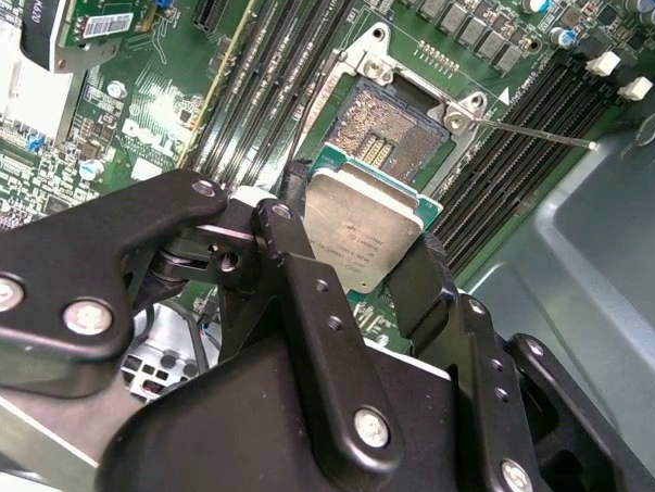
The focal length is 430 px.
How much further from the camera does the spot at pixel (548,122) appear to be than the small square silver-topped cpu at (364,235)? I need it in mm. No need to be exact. 49 mm
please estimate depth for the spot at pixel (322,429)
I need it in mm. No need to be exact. 62 mm
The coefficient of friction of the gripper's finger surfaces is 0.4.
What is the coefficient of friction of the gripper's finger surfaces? The coefficient of friction of the gripper's finger surfaces is 0.4.
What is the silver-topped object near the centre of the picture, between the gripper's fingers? It is a computer processor.
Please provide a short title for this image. Robotic Gripper Handling a Processor
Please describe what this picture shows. A black robotic gripper holds a silver-topped processor beside an open socket on a green circuit board, with rows of memory slots on either side.
